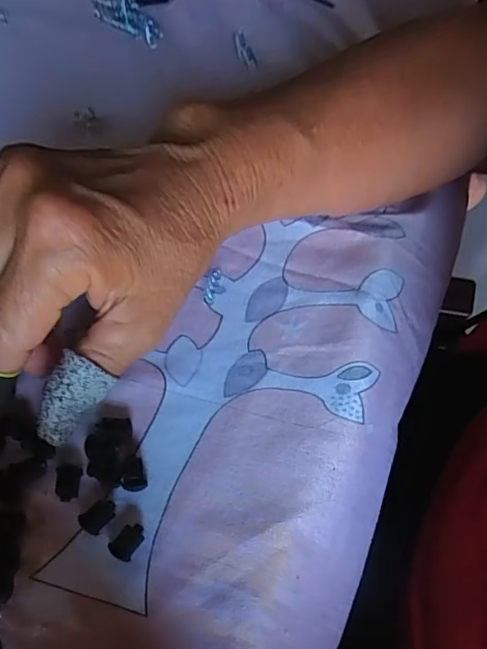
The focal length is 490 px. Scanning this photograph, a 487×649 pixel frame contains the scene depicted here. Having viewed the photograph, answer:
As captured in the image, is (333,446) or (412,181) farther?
(412,181)

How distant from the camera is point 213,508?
19.6 centimetres

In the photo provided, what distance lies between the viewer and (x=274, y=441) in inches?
8.53

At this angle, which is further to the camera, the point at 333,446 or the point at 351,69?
the point at 351,69

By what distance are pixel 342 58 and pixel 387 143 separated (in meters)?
0.046

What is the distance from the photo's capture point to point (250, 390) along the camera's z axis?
0.233 meters

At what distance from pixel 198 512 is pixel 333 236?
16.7cm

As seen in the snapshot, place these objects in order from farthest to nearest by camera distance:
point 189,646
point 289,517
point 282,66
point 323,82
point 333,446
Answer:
1. point 282,66
2. point 323,82
3. point 333,446
4. point 289,517
5. point 189,646

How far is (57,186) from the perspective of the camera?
0.606ft

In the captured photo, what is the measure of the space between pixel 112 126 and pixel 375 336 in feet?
0.655

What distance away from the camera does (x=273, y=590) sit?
178 mm

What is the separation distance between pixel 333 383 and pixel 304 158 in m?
0.100

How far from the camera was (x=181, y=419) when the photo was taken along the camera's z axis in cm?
22.2

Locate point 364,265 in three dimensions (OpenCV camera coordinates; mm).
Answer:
(61, -24, 275)

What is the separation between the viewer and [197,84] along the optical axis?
1.195ft

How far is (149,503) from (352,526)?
3.66 inches

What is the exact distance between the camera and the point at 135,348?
214mm

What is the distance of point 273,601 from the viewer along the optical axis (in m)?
0.175

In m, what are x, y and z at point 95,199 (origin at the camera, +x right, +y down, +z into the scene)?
(-0.052, -0.039, 0.191)

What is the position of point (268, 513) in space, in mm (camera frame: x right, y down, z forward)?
(11, 80, 196)

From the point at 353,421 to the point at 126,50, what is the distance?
0.947ft

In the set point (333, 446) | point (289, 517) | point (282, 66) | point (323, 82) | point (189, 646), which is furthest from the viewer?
point (282, 66)

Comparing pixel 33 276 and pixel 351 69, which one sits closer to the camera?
pixel 33 276
